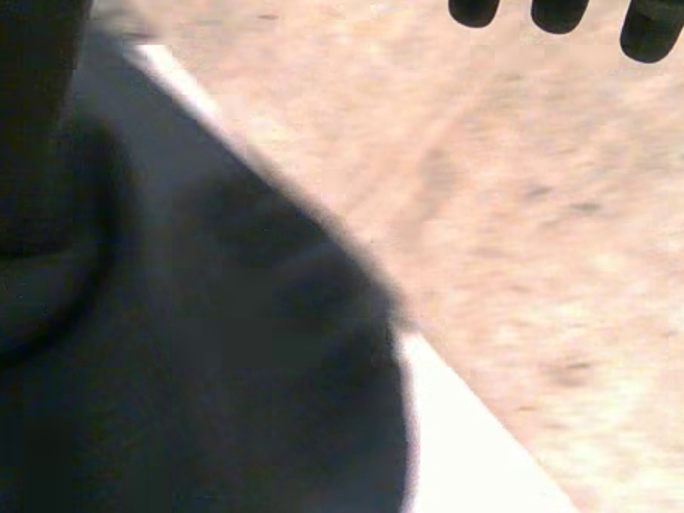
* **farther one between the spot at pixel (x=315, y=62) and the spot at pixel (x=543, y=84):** The spot at pixel (x=315, y=62).
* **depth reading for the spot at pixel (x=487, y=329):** 48 cm.
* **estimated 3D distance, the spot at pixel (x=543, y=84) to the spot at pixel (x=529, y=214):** 10 cm.
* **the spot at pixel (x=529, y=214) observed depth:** 46 cm.
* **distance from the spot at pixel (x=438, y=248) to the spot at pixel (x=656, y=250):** 16 cm.
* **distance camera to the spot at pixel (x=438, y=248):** 50 cm.
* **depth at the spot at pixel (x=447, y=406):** 43 cm.
